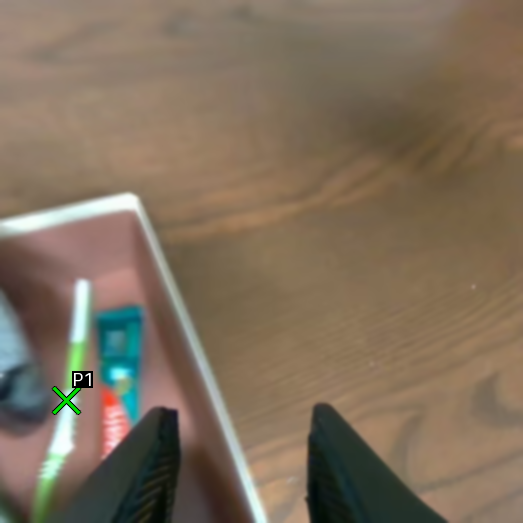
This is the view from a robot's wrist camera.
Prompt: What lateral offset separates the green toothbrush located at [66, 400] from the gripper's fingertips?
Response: Estimate: 11 cm left.

